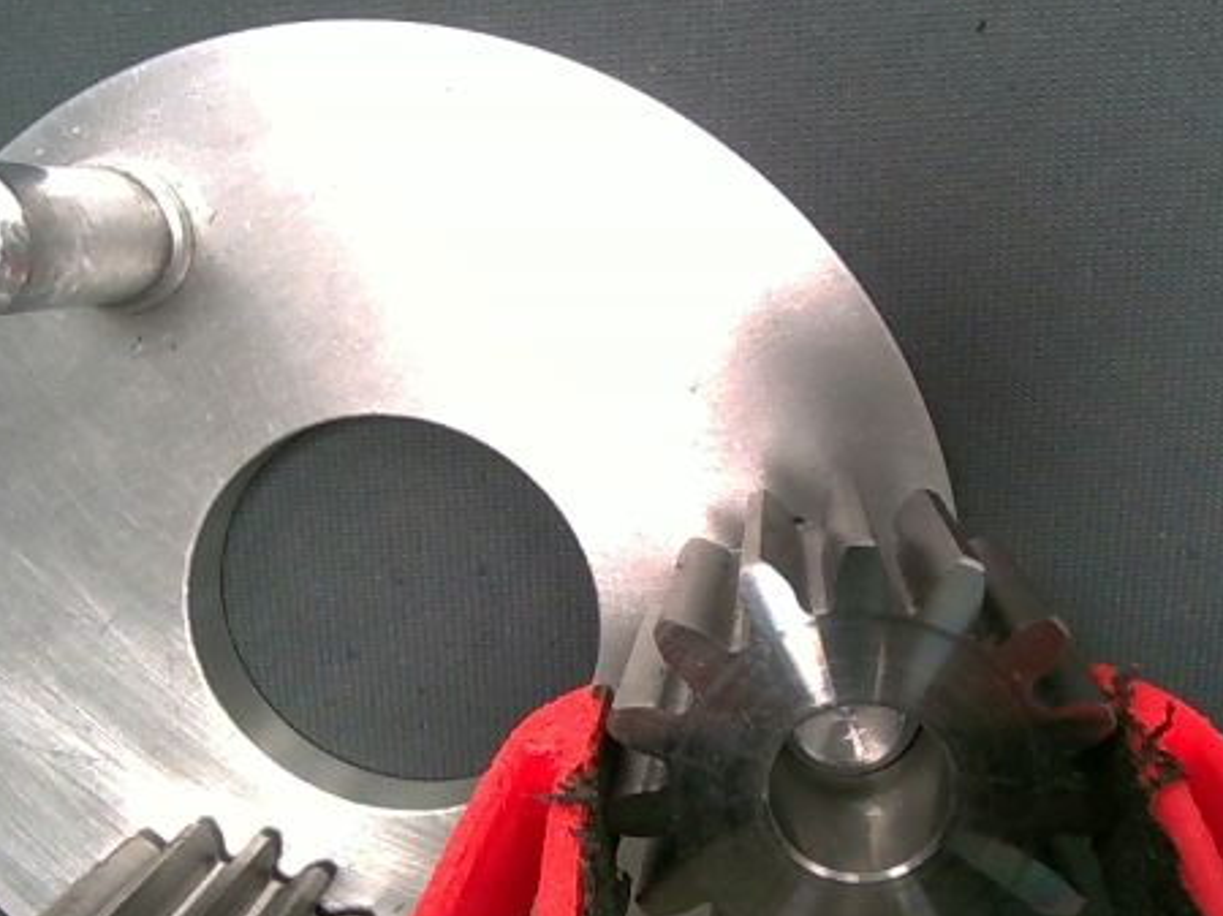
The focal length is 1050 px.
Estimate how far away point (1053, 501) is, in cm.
12.6
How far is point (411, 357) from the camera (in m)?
0.117
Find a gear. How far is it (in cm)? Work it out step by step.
Pixel: (862, 784)
Edges: (640, 752), (1077, 752)
Size in the image = 1077 - 640 = 437 px
True size ~ 3.5 cm
Distance from the camera = focal length * true size / size in the image = 1050 * 3.5 / 437 = 8.4 cm
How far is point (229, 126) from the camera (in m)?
0.112
